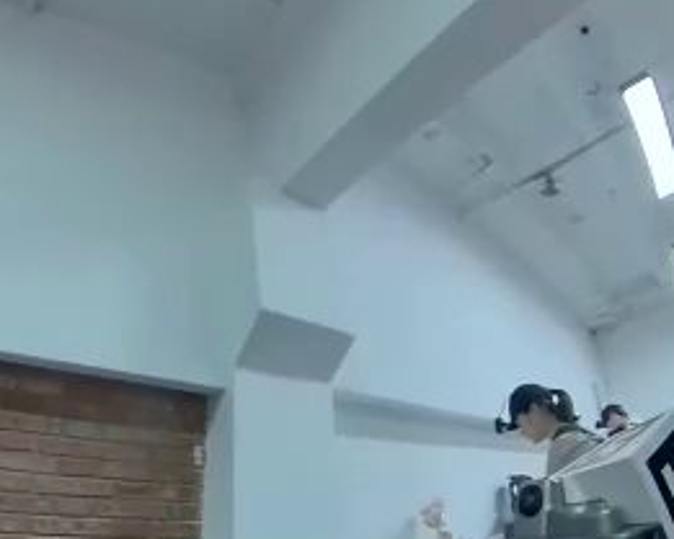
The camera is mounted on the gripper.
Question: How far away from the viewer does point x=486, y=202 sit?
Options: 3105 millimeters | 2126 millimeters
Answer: 3105 millimeters

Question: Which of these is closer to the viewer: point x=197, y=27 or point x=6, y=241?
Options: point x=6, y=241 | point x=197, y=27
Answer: point x=6, y=241

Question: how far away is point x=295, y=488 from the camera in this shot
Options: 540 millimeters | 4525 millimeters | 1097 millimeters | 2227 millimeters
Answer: 1097 millimeters

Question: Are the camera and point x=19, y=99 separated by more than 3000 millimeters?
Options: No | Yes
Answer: No

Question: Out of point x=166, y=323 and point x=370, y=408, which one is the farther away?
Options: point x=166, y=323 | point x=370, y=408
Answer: point x=370, y=408

